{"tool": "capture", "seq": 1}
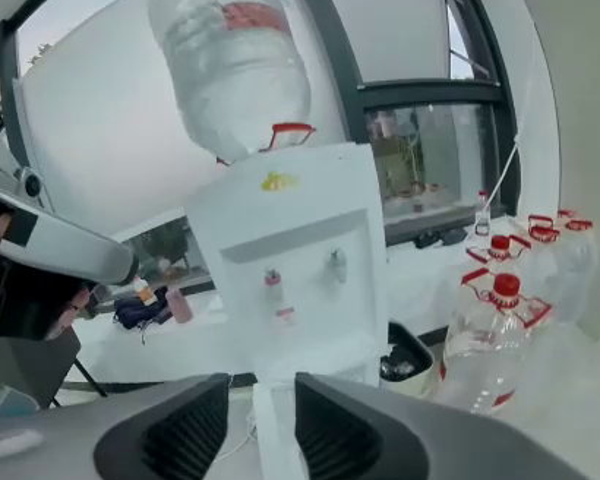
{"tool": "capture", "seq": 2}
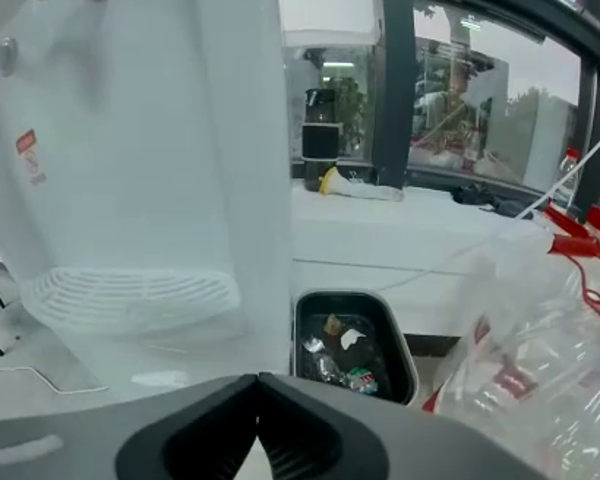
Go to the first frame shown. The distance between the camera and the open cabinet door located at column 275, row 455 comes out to 28.3 cm.
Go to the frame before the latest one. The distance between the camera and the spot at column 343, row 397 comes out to 7.8 cm.
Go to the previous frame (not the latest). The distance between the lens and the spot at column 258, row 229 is 31.6 cm.
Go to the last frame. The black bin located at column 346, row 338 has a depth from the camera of 43.6 cm.
